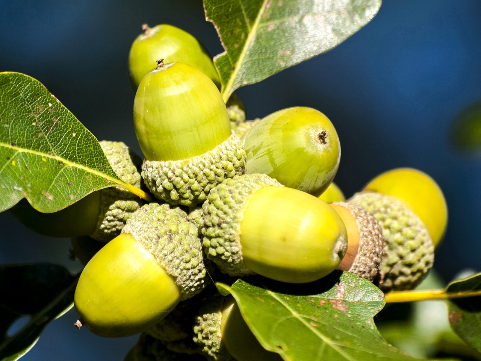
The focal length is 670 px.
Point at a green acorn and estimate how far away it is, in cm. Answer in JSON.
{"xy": [184, 134], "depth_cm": 11.1}
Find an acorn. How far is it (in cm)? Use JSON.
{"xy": [271, 230], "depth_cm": 10.7}
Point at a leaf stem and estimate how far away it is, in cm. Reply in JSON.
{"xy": [137, 191], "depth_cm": 11.9}
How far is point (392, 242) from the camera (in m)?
0.14
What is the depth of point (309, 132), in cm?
11.6
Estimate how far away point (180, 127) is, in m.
0.11
